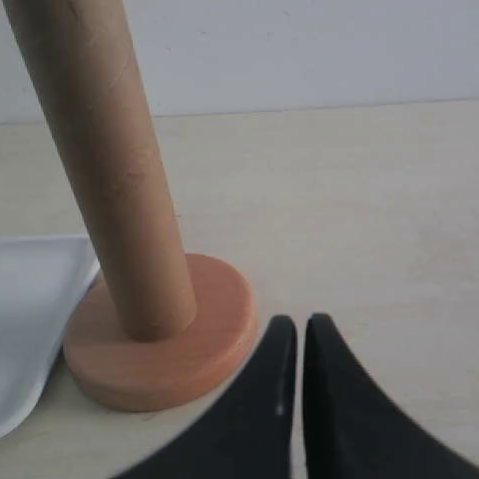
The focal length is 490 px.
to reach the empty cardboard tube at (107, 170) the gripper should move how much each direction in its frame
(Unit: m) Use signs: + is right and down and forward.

(-0.095, -0.010, +0.135)

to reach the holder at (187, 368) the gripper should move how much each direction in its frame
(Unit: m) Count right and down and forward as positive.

(-0.068, +0.114, +0.143)

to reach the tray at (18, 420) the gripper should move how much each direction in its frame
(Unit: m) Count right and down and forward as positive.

(-0.163, +0.136, +0.127)

